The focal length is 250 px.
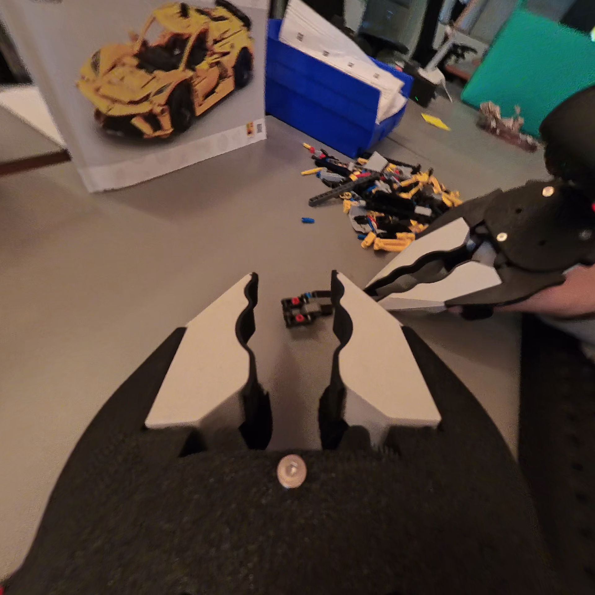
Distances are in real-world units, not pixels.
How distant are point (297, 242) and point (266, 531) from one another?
0.258 m

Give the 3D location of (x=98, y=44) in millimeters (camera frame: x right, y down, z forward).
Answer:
(-151, -193, 190)

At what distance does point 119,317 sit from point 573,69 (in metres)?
1.458

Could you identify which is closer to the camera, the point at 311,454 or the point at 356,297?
the point at 311,454

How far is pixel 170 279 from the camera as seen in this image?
212mm

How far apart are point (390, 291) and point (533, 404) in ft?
0.510

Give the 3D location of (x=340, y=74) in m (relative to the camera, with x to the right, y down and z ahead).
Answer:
(0.062, -0.327, 0.366)

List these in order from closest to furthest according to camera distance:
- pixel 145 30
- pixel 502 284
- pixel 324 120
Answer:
pixel 502 284
pixel 145 30
pixel 324 120

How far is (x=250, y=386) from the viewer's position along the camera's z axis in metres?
0.071

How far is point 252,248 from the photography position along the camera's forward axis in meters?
0.258

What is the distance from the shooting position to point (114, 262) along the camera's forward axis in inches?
8.19

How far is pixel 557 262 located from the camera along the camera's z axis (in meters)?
0.169

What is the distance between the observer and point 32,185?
0.233 metres

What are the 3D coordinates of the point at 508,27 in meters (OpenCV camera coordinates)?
(0.738, -0.945, 0.875)

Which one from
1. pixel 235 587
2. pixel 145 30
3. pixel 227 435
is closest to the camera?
pixel 235 587

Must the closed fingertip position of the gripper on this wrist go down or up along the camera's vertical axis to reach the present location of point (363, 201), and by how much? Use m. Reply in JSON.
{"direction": "up", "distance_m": 0.109}

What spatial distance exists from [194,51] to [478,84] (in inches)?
48.90

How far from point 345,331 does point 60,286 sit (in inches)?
8.46

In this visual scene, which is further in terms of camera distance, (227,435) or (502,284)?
(502,284)

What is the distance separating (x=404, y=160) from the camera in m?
0.503

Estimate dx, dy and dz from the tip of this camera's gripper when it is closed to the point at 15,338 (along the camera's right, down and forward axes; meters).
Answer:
(-0.180, 0.040, 0.007)

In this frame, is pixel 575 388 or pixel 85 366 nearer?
pixel 85 366

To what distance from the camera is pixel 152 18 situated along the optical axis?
210mm

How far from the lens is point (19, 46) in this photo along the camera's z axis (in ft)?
0.542

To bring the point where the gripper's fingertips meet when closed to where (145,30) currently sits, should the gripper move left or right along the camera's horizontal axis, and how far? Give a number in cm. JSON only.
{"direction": "left", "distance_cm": 12.8}

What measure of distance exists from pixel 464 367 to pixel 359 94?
1.298 ft

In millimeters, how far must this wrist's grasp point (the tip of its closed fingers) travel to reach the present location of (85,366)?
148
